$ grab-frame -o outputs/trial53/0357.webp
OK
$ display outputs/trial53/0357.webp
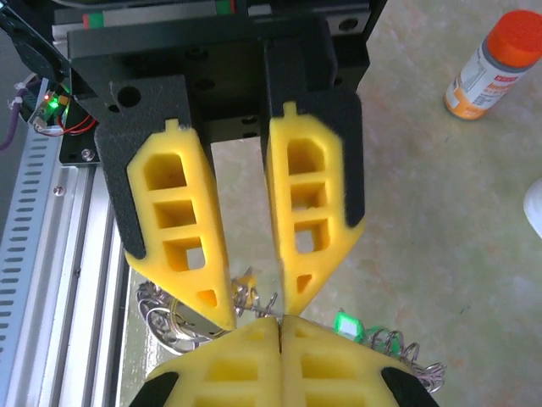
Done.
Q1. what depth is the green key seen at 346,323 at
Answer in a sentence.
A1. In this image, the depth of the green key seen at 346,323 is roughly 318 mm.

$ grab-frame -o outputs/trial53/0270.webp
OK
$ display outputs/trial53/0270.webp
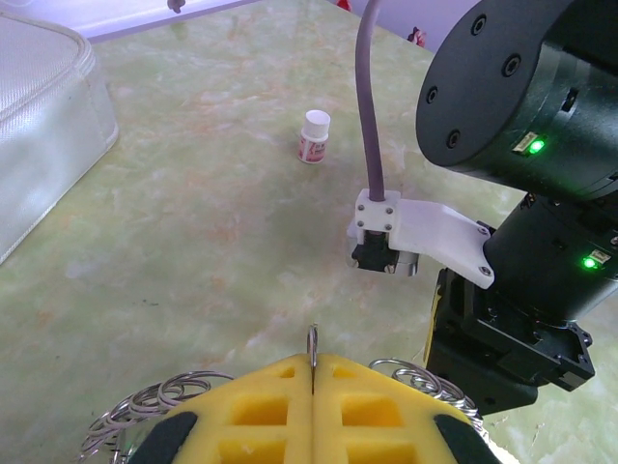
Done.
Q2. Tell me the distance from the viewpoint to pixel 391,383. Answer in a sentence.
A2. Relative to the camera, pixel 391,383 sits at a depth of 75 mm.

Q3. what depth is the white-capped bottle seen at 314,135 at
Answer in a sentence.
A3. The camera sees the white-capped bottle seen at 314,135 at a depth of 386 mm.

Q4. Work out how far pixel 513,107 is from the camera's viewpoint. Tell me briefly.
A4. In camera coordinates, pixel 513,107 has a depth of 106 mm.

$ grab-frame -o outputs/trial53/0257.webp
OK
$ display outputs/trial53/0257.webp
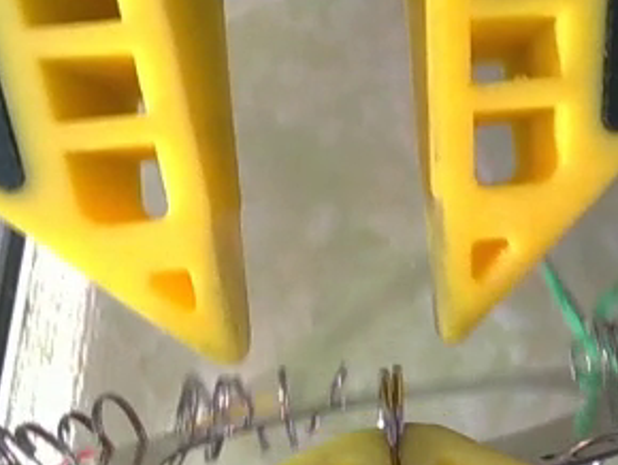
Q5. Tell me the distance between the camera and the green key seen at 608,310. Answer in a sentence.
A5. The distance from the camera to the green key seen at 608,310 is 316 mm.

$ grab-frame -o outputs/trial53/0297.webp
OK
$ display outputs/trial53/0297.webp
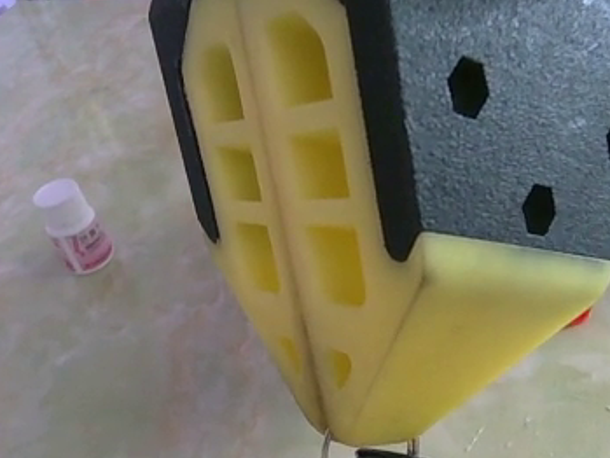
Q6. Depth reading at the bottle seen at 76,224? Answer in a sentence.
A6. Relative to the camera, the bottle seen at 76,224 sits at a depth of 389 mm.

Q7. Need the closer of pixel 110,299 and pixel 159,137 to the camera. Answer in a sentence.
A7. Of the two, pixel 110,299 and pixel 159,137, the one nearest the camera is pixel 110,299.

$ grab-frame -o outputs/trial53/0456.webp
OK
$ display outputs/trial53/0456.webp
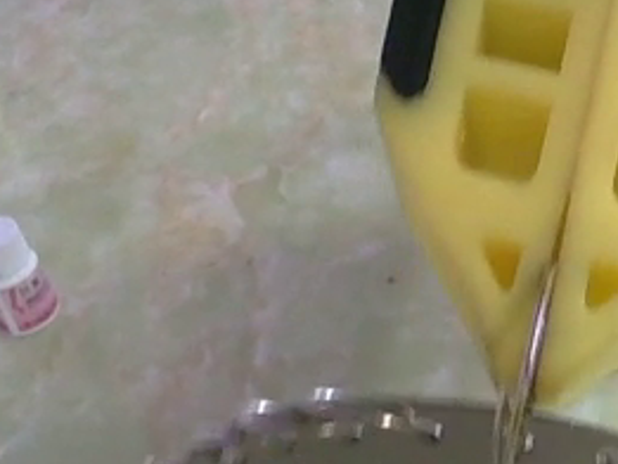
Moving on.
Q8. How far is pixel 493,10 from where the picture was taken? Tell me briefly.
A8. The distance from the camera to pixel 493,10 is 106 mm.

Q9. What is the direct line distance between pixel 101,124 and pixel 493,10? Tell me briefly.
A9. From pixel 101,124 to pixel 493,10 it is 497 mm.

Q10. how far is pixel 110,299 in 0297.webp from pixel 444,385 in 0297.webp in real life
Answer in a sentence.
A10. The distance separating pixel 444,385 in 0297.webp and pixel 110,299 in 0297.webp is roughly 326 mm.

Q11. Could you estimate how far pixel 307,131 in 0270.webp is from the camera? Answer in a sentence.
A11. The picture puts pixel 307,131 in 0270.webp at a depth of 386 mm.

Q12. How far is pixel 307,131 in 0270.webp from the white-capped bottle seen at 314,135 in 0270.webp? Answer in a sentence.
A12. The distance from pixel 307,131 in 0270.webp to the white-capped bottle seen at 314,135 in 0270.webp is 8 mm.

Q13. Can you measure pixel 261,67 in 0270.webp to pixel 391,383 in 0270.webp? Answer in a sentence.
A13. The segment joining pixel 261,67 in 0270.webp and pixel 391,383 in 0270.webp has a length of 528 mm.

